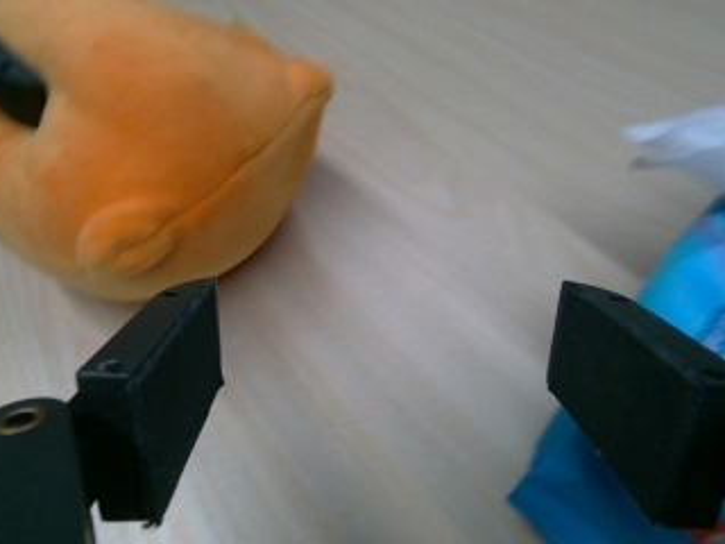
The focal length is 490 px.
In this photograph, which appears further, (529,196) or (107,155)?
(529,196)

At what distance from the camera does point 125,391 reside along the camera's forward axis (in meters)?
0.06

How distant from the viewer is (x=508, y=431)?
0.549ft

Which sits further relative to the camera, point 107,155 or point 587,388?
point 107,155

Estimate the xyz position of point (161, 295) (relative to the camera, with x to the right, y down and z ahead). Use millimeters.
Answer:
(-36, 4, 87)

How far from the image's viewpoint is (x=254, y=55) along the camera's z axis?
0.17m

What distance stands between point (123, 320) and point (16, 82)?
92 millimetres

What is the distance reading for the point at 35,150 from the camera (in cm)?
14.6

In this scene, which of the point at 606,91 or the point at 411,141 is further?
the point at 606,91

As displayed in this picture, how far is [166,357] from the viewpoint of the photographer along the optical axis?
0.228 feet

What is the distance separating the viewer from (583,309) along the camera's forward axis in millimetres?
91

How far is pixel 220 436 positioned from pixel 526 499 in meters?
0.10

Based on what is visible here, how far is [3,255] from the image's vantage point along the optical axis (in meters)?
0.21

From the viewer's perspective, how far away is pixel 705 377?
67 millimetres

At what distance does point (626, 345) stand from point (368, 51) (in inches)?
11.30

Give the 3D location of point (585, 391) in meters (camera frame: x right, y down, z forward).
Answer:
(0.040, 0.021, 0.091)

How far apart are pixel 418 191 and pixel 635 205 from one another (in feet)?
0.33
